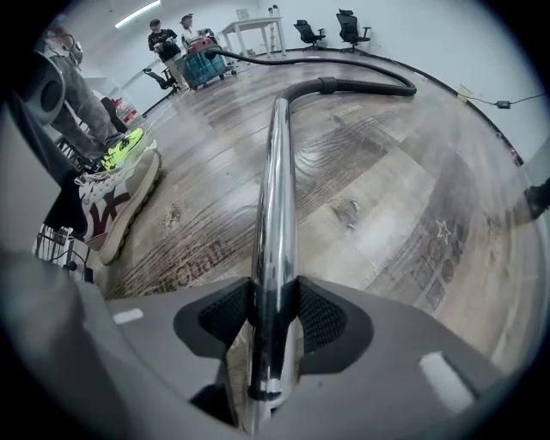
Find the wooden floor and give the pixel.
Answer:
(404, 207)

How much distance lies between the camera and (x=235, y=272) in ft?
0.421

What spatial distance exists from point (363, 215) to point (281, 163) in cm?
10.7

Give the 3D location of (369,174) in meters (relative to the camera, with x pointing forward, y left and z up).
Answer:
(0.146, -0.125, 0.056)

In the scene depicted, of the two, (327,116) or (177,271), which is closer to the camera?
(177,271)

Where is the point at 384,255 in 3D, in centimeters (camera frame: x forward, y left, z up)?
(10.7, -11.2, -4.0)

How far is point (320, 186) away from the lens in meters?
0.152

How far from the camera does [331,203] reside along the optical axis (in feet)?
0.462

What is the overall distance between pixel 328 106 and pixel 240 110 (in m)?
0.232

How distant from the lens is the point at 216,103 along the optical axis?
1.268ft

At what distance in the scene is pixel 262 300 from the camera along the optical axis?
0.314ft

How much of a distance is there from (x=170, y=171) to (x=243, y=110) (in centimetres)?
24.5

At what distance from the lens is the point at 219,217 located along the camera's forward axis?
0.161 metres

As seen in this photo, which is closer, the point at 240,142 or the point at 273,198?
the point at 273,198

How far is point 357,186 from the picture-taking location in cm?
14.3

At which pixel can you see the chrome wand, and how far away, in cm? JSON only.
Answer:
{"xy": [277, 173], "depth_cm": 13.2}

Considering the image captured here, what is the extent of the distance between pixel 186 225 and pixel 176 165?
0.177m

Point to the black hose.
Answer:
(361, 85)

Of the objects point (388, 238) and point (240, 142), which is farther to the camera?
point (240, 142)

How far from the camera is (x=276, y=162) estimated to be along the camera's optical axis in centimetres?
13.6
